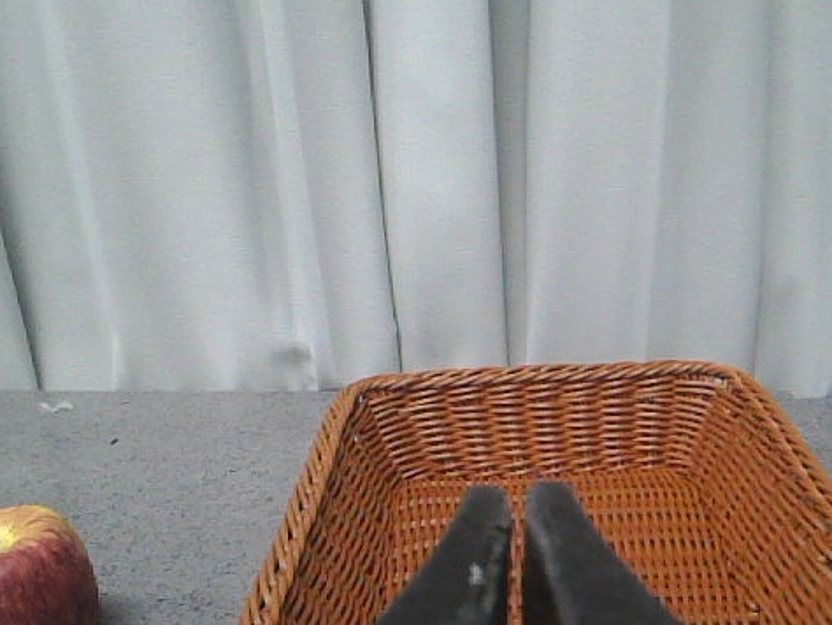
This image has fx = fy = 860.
Please estimate the fingertips' distance from the reddish apple. Use m.
~0.305 m
